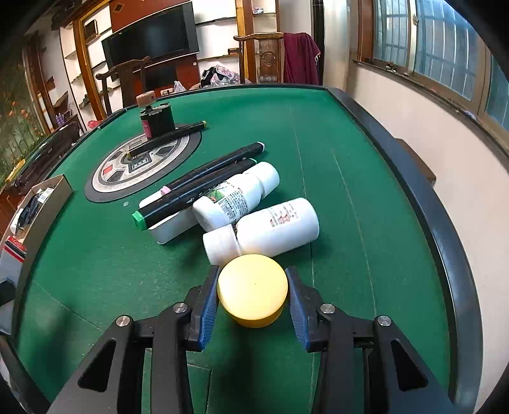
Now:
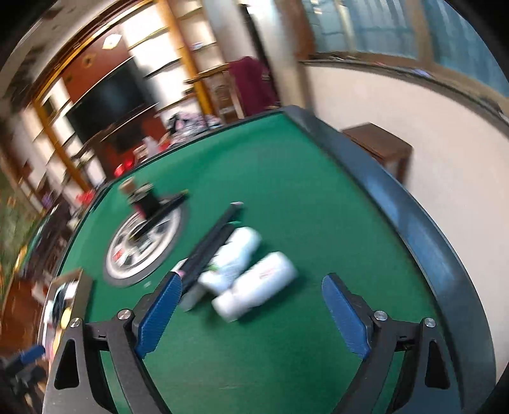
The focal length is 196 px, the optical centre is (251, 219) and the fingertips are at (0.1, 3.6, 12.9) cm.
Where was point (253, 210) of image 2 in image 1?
[274, 158]
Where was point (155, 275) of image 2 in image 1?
[139, 195]
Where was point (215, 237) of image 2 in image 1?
[228, 164]
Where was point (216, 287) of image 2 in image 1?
[213, 219]
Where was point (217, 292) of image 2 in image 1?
[210, 226]
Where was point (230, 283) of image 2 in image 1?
[231, 220]
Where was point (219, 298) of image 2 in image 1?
[211, 234]
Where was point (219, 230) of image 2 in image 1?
[235, 160]
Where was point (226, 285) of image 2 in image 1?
[224, 221]
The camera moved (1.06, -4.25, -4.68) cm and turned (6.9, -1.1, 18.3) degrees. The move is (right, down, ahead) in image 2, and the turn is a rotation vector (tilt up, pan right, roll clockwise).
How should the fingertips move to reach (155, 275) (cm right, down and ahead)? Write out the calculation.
Match in image 1: (139, 195)
Lens distortion: too large to triangulate
Depth by eye ~ 26.0 cm
Right of the camera ~ -14.4 cm
Down from the camera ~ 8.3 cm
Offset = (right, down, depth) - fingertips = (-14.4, 8.3, 26.0) - (0.1, 3.6, 12.9) = (-14.5, 4.7, 13.1) cm
Is that point where the fingertips would close? no
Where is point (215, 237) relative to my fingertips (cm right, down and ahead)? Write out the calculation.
Match in image 1: (228, 164)
Lens distortion: small
With the camera's turn undone = (228, 164) rotated by (-6.9, 1.1, -18.3) degrees = (220, 198)
Disparity in y = 198 - 237 = -39 px
Pixels from centre = 198 - 219 = -21 px
Depth = (focal length * move down - pixels from centre * move ahead) / disparity = (196 * (-4.25) - (-21) * (-4.68)) / (-39) = (-833 - 98.28) / (-39) = -931.28 / (-39) = 23.9 cm
Right of the camera = (x - centre x) * depth / focal length = (215 - 251) * 23.9 / 196 = -4.4 cm
Down from the camera = (y - centre y) * depth / focal length = (237 - 219) * 23.9 / 196 = 2.2 cm
Offset = (right, down, depth) - fingertips = (-4.4, 2.2, 23.9) - (0.1, 3.6, 12.9) = (-4.5, -1.4, 11.0) cm
Is that point where the fingertips would close? no
